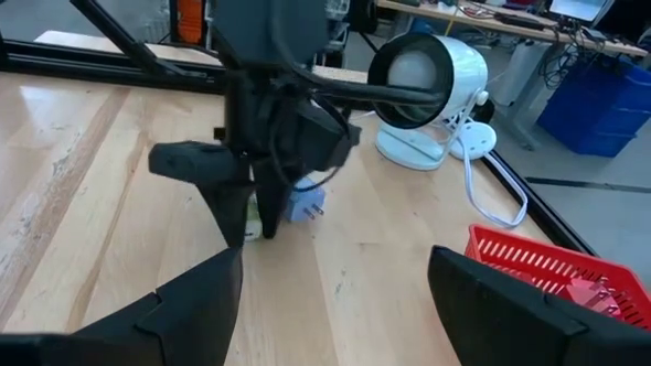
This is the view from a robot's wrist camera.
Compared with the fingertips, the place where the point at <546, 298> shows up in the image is lower.
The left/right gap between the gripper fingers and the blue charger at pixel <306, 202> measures 0.5 cm to the left.
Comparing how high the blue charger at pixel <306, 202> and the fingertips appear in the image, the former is higher.
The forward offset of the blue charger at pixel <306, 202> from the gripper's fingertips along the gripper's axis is 23.6 cm.
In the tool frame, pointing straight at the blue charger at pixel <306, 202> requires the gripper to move down.
